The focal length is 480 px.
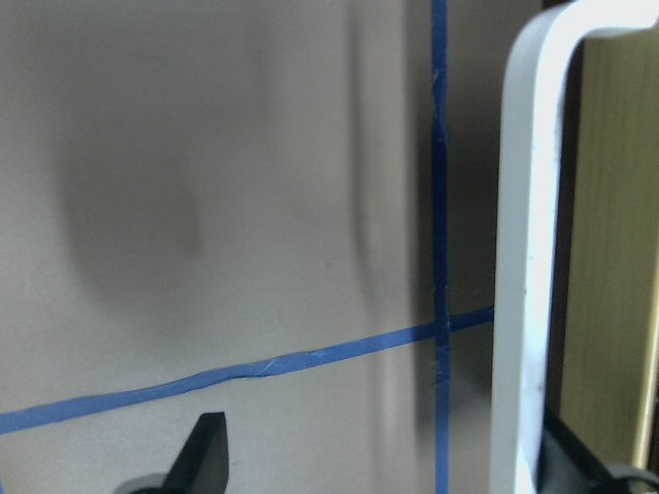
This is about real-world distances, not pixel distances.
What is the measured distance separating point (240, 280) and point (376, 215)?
8.1 cm

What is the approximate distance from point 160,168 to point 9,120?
0.060 metres

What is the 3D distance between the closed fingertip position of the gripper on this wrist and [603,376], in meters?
0.084

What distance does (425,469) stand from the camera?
0.314 metres

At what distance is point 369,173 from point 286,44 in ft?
0.248

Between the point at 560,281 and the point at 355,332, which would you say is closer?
the point at 560,281

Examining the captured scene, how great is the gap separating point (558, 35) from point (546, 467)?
12.2cm

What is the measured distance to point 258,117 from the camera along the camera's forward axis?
8.94 inches

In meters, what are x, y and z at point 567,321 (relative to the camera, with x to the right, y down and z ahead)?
(0.087, 0.028, 0.177)

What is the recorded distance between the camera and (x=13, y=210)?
0.201 meters

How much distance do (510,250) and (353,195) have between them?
0.116 m

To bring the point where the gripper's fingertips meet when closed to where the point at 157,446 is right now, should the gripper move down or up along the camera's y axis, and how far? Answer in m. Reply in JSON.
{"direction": "down", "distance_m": 0.045}

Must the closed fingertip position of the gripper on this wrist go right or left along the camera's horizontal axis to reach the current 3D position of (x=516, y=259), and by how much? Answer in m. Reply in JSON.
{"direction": "right", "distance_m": 0.045}

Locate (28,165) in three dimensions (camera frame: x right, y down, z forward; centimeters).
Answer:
(-12.8, -3.4, 19.9)

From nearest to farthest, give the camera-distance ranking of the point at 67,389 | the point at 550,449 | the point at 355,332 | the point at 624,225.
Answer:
the point at 550,449 < the point at 624,225 < the point at 67,389 < the point at 355,332

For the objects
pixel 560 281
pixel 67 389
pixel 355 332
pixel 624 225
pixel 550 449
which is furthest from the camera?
pixel 355 332

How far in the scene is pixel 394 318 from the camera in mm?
280

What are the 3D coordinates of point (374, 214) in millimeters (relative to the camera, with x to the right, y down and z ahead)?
(22, -17, 261)

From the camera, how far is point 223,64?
216 mm

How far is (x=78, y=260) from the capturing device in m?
0.214

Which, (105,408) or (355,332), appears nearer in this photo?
(105,408)

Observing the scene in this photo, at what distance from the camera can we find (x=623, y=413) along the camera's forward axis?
0.161 m

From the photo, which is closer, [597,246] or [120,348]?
[597,246]

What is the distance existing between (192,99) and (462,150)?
15.0cm

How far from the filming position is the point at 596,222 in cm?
16.2

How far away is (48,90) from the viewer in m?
0.195

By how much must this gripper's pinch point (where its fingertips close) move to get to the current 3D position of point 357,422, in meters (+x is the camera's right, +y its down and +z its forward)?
(0.002, 0.047, 0.125)
